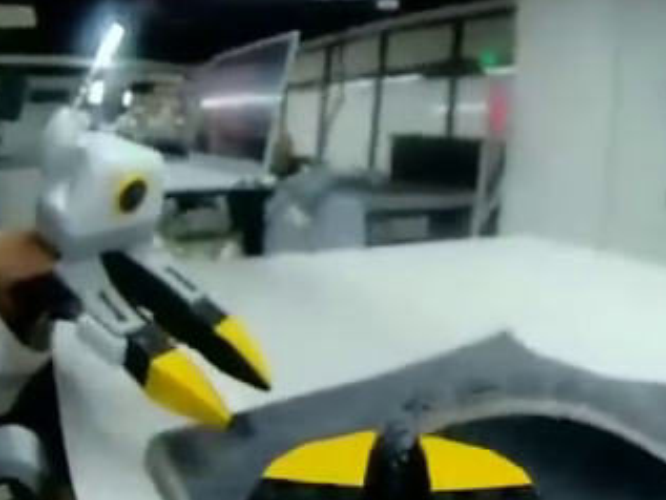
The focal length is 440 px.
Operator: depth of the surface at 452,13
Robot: approximately 3.82 metres
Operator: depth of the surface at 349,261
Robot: approximately 0.76 metres
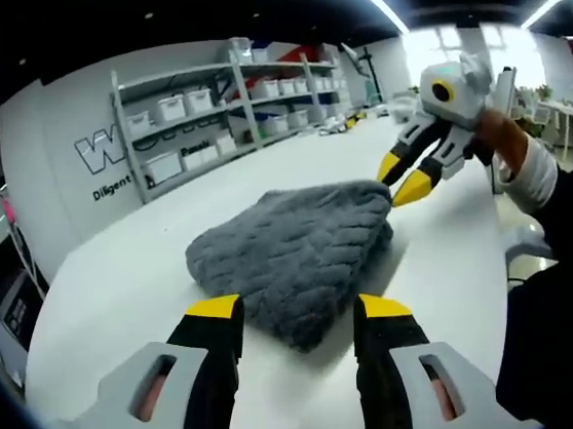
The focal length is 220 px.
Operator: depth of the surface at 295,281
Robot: approximately 0.14 metres
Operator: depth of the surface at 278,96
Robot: approximately 2.94 metres
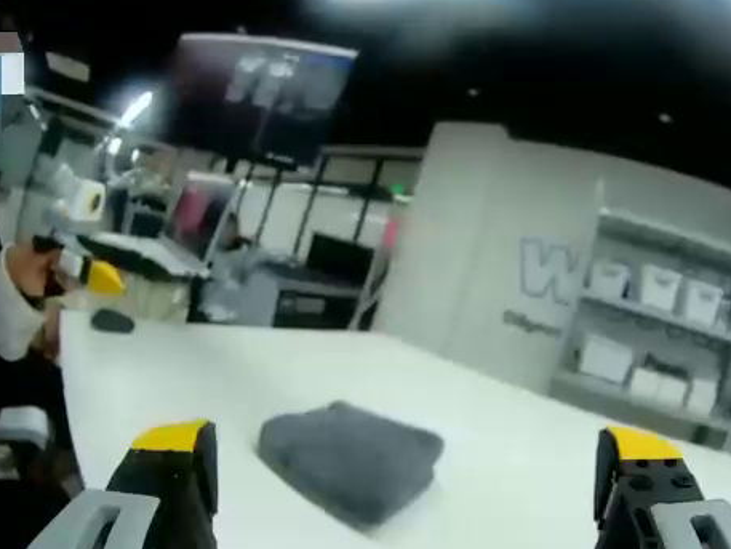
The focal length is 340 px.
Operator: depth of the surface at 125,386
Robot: approximately 0.39 metres
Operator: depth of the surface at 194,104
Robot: approximately 0.77 metres
